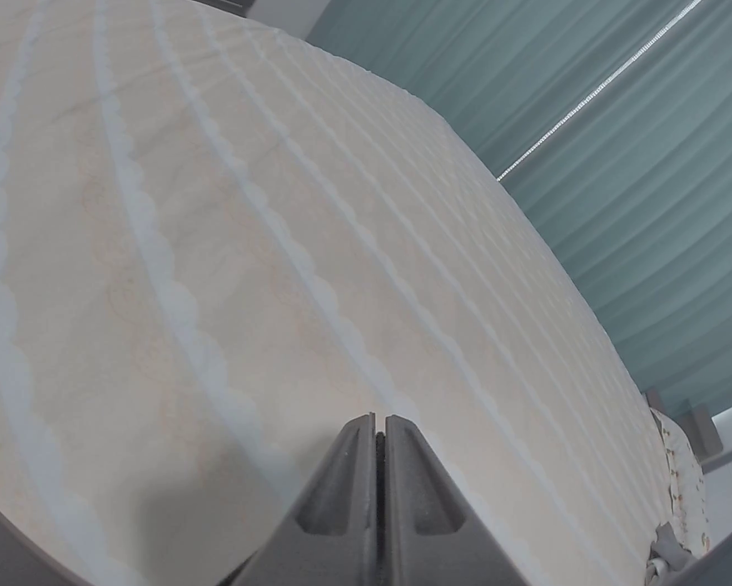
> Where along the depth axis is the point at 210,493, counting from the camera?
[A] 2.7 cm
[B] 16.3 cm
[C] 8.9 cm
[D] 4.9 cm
C
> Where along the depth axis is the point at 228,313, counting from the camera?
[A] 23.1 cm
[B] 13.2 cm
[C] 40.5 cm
B
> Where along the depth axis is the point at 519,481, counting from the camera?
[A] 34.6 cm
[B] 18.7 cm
B
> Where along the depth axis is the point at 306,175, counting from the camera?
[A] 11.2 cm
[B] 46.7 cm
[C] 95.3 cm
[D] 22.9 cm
D
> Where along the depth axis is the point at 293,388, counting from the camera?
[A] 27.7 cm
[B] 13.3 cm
B
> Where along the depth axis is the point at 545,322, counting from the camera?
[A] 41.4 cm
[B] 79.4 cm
A
